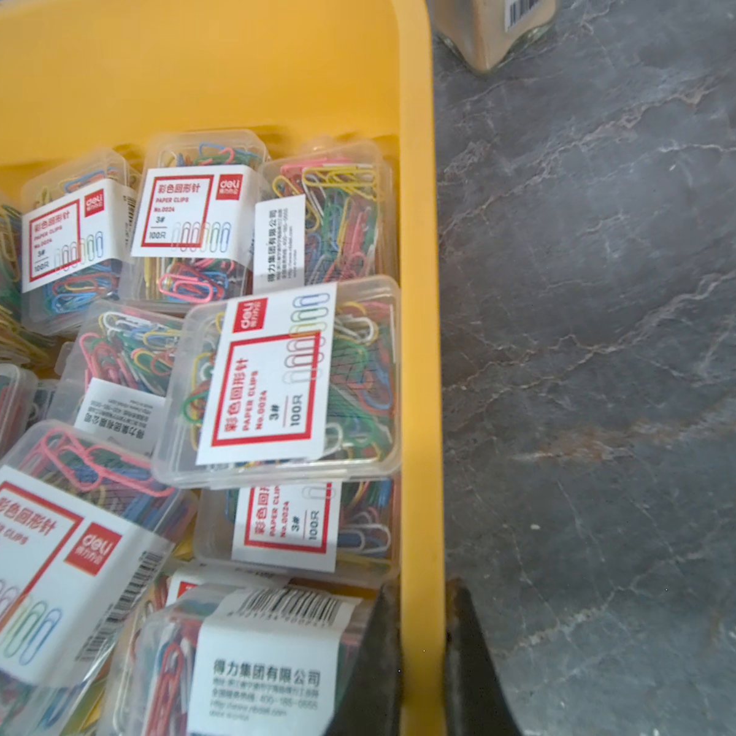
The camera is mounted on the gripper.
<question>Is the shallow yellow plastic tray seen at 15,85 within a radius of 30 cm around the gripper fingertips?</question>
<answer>Yes.</answer>
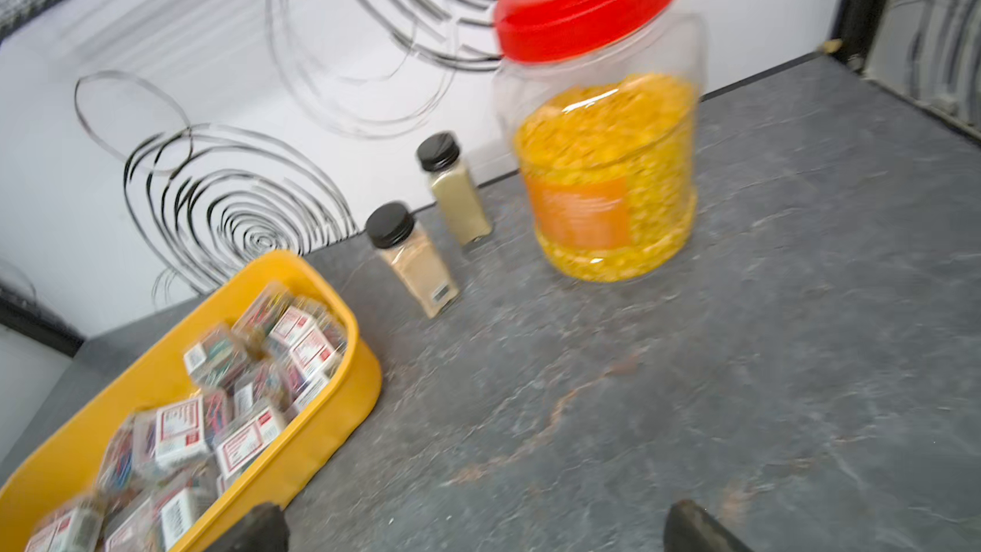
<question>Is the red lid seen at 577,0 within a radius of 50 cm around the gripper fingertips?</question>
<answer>Yes.</answer>
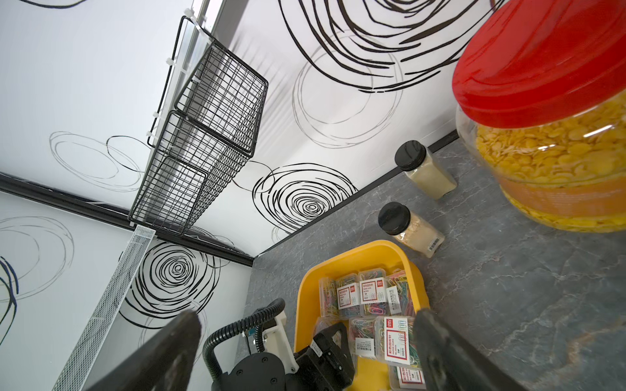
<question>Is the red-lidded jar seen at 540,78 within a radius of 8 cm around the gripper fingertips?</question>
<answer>No.</answer>
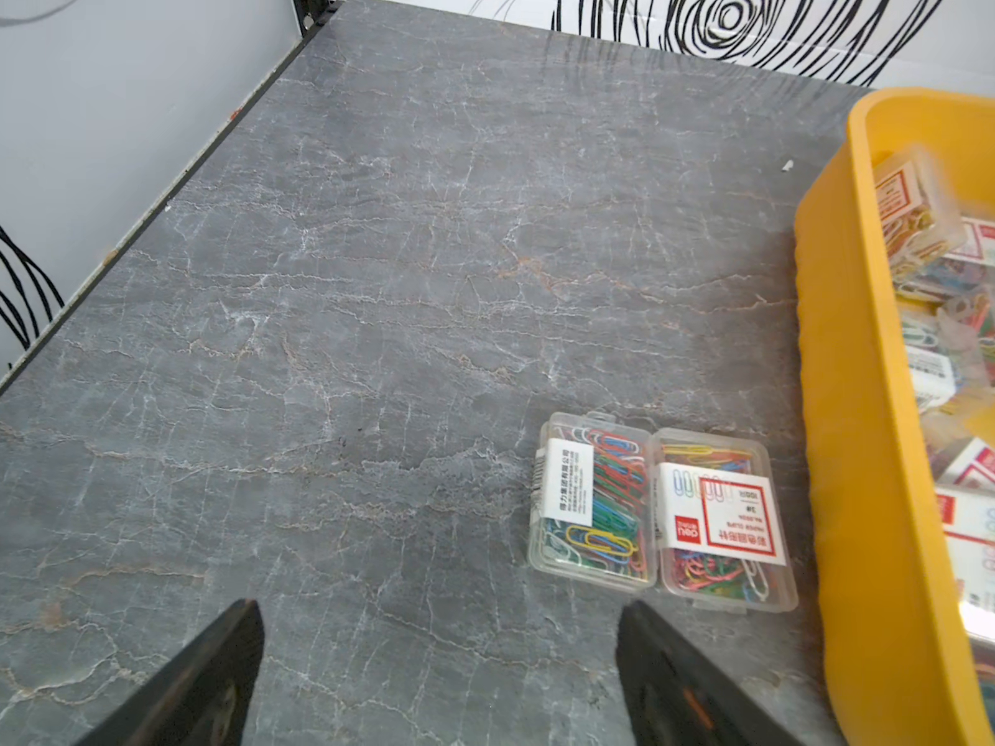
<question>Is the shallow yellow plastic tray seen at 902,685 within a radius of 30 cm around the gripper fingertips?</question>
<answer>Yes.</answer>
